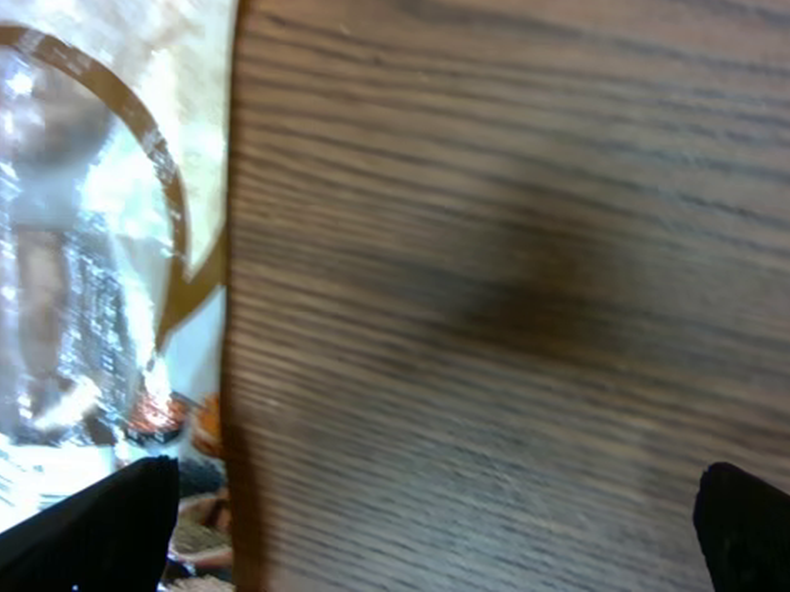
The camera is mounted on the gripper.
What is the remaining forward travel for the fingers to reach the packet? Use centimetres.
Answer:
~6.1 cm
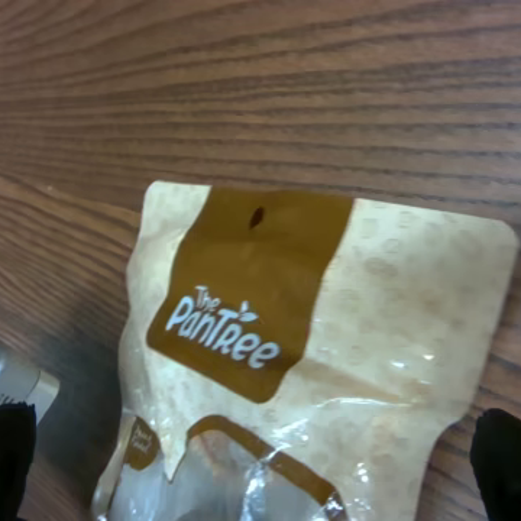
What is the remaining forward travel for the fingers to reach the packet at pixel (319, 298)? Use centimetres.
Answer:
~6.7 cm
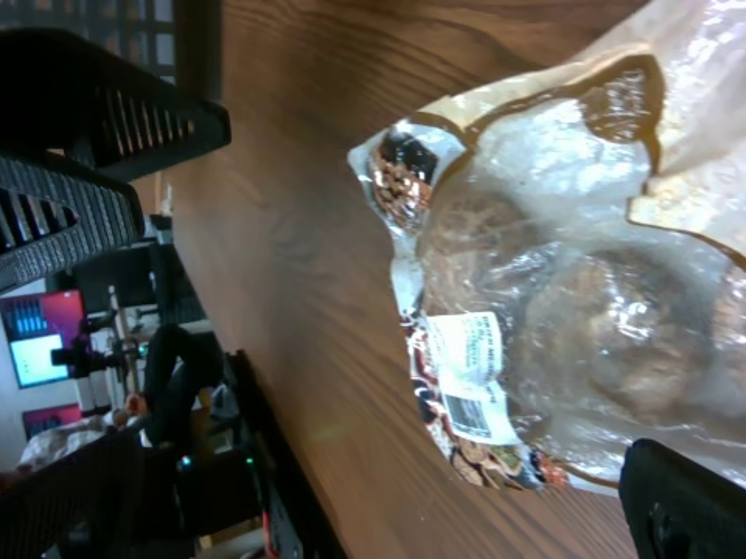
What is the remaining forward travel for the fingers to reach the label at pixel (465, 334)? Use centimetres.
Answer:
~8.3 cm
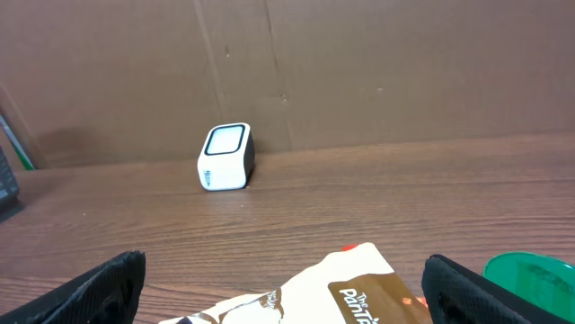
What is the remaining forward travel for the fingers to reach the packet? Use centimetres.
Answer:
~10.2 cm
